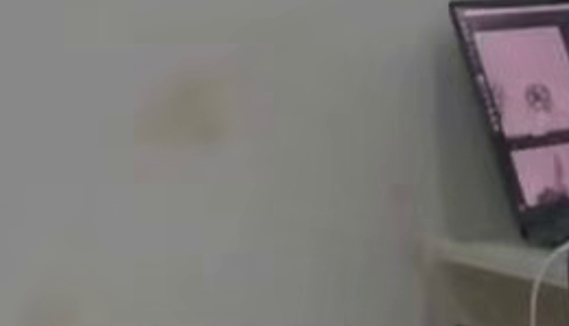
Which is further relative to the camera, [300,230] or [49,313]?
[300,230]

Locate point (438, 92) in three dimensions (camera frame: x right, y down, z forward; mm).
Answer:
(163, -74, 767)

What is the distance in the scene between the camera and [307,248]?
710 mm

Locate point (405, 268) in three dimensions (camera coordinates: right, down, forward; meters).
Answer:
(0.126, 0.109, 0.748)

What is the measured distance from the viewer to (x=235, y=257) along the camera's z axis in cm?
68.5

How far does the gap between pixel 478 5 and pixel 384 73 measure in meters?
0.127

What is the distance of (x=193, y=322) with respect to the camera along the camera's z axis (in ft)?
2.197

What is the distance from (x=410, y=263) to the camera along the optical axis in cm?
75.0

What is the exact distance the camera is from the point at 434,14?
0.767 meters

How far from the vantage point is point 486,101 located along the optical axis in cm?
72.7

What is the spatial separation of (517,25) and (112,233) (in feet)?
1.543

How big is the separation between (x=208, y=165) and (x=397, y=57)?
229 millimetres

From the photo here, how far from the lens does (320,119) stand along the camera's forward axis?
28.30 inches

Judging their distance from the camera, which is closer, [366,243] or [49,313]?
[49,313]

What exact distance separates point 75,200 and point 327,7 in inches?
12.10

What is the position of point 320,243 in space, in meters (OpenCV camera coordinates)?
(0.036, 0.081, 0.716)

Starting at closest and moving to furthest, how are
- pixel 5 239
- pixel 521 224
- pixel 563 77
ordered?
pixel 5 239
pixel 521 224
pixel 563 77

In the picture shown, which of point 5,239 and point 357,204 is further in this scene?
point 357,204

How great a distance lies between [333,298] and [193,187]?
0.594ft

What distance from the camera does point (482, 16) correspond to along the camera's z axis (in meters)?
0.762

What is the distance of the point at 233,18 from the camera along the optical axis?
68.9cm

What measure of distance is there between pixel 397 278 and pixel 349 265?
0.057m

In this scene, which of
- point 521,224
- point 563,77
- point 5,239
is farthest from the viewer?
point 563,77
